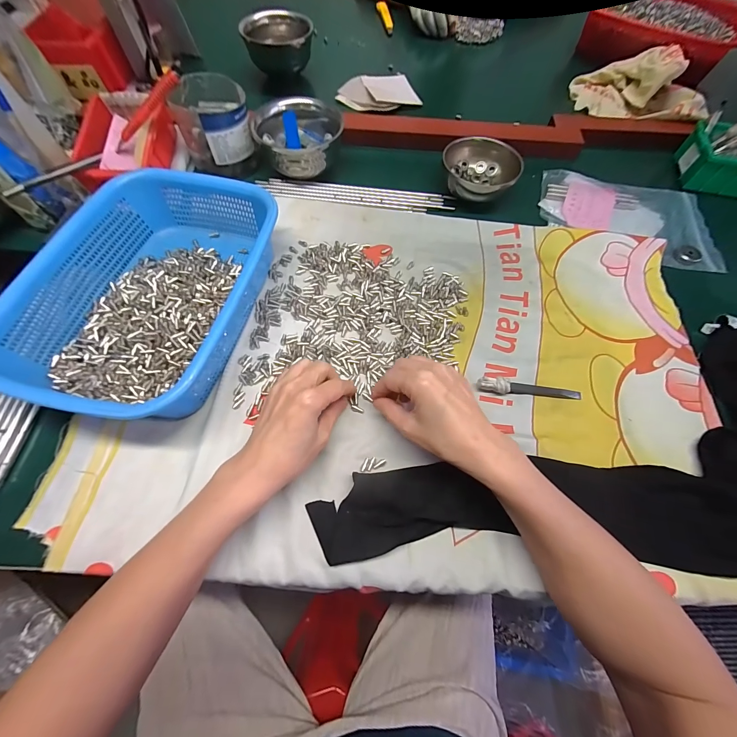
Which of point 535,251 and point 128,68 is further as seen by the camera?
point 128,68

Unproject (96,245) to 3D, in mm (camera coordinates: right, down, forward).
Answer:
(-305, -138, 360)

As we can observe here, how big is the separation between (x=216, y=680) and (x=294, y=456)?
1.228ft

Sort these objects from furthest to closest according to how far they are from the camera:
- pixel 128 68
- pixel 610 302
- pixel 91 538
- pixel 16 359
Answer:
pixel 128 68
pixel 610 302
pixel 16 359
pixel 91 538

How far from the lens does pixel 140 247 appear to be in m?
0.403

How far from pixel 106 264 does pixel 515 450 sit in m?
0.473

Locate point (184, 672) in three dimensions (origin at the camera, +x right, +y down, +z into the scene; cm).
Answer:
(-22.7, 37.4, 39.5)

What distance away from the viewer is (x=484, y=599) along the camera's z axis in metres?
0.469

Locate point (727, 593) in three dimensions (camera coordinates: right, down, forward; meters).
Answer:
(0.290, 0.182, 0.259)

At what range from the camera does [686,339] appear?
36.1cm

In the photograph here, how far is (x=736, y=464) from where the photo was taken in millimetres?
285

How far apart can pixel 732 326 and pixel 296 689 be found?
2.277 feet

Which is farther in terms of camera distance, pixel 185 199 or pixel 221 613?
pixel 221 613

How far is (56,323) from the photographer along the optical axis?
33.4 cm

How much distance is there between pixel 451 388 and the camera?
0.251m

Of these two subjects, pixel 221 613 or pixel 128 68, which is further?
pixel 128 68

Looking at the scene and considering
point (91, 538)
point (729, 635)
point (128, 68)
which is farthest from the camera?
point (729, 635)

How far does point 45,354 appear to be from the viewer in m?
0.325

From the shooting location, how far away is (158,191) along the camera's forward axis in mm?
393

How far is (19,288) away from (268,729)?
544 mm

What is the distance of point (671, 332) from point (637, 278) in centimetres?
8.0

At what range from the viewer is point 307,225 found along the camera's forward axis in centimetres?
43.5

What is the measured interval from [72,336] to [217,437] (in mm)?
206
